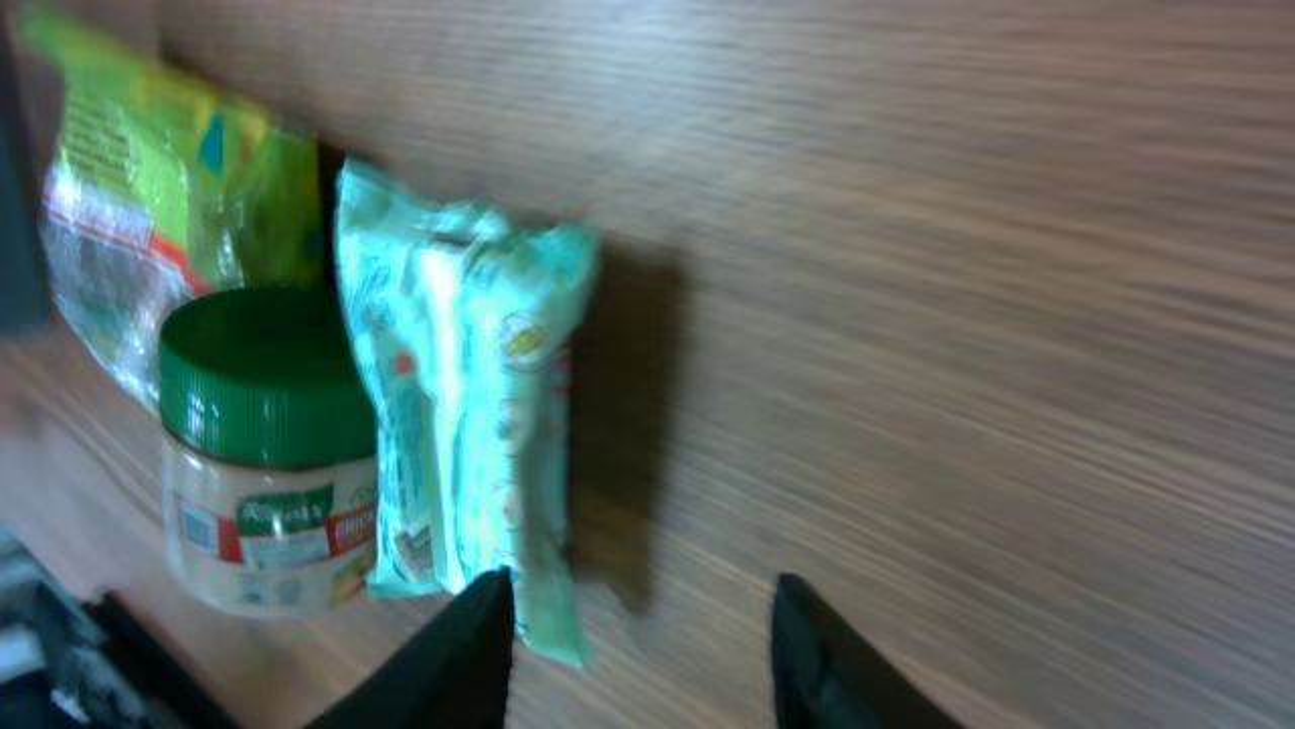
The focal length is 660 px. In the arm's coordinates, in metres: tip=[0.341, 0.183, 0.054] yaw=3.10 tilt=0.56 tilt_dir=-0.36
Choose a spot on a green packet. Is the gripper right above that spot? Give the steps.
Green packet: at (466, 286)
Going straight down, the gripper lands at: (791, 452)
Offset right in the image ≈ -0.065 m
Offset up in the image ≈ 0.037 m
Image right, in the arm's axes = (cos(yaw), sin(yaw)) = (cos(3.10), sin(3.10)) = (-0.999, 0.042)
Image up, in the arm's axes = (-sin(yaw), cos(yaw)) = (-0.042, -0.999)
Move = offset right · image right + offset up · image up = -0.065 · (-0.999, 0.042) + 0.037 · (-0.042, -0.999) = (0.063, -0.040) m
New position = tip + move = (0.341, 0.183) + (0.063, -0.040) = (0.404, 0.143) m
Distance to move = √(0.063² + (-0.040)²) = 0.075 m
Lined up (within 0.02 m)? 0.075 ≥ 0.02, so no
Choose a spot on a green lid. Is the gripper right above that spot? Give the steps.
Green lid: at (264, 401)
Going straight down, the gripper lands at: (791, 452)
Offset right in the image ≈ -0.118 m
Offset up in the image ≈ 0.006 m
Image right, in the arm's axes = (cos(yaw), sin(yaw)) = (cos(3.10), sin(3.10)) = (-0.999, 0.042)
Image up, in the arm's axes = (-sin(yaw), cos(yaw)) = (-0.042, -0.999)
Move = offset right · image right + offset up · image up = -0.118 · (-0.999, 0.042) + 0.006 · (-0.042, -0.999) = (0.118, -0.011) m
New position = tip + move = (0.341, 0.183) + (0.118, -0.011) = (0.459, 0.172) m
Distance to move = √(0.118² + (-0.011)²) = 0.119 m
Lined up (within 0.02 m)? 0.119 ≥ 0.02, so no
